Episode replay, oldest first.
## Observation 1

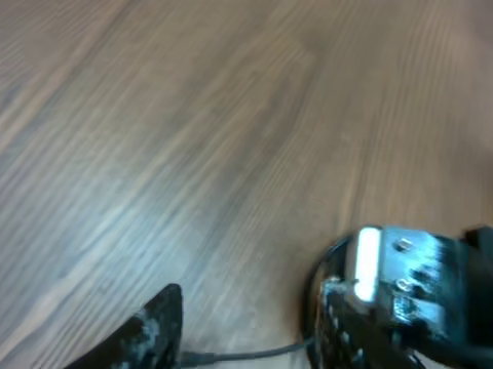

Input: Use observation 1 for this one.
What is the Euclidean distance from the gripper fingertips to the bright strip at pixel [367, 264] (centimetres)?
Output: Approximately 9.2 cm.
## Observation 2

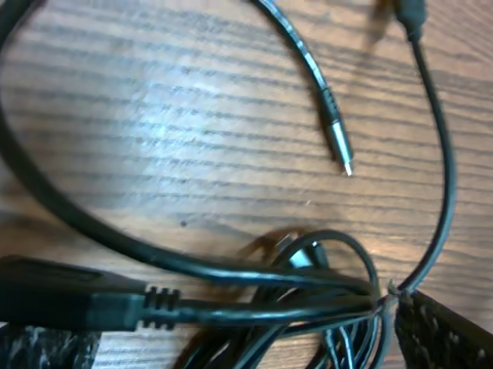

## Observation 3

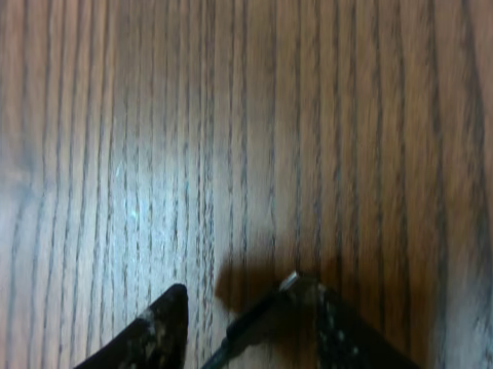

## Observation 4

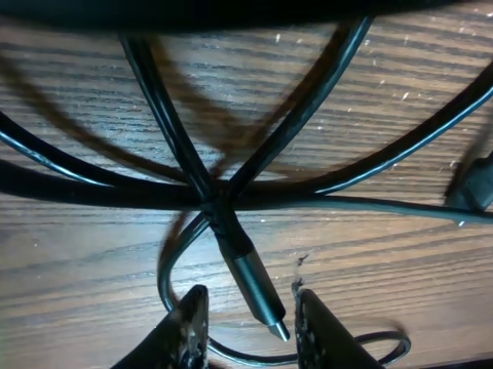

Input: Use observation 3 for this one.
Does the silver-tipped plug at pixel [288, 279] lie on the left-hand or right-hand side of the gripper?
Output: Hmm, right.
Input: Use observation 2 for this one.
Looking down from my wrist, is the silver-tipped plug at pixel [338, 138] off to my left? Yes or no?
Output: no
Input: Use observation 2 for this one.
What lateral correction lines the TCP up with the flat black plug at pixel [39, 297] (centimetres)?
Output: 4.6 cm to the left.
